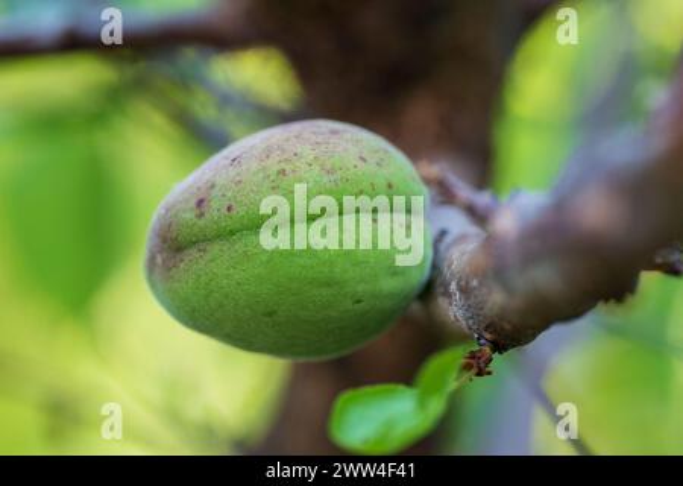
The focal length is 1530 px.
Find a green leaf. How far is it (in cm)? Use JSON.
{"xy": [395, 409], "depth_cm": 19.0}
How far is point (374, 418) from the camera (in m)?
0.189
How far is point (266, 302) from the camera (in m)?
0.178
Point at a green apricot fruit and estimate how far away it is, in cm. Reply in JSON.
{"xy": [301, 272], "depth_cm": 17.7}
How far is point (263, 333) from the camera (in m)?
0.182
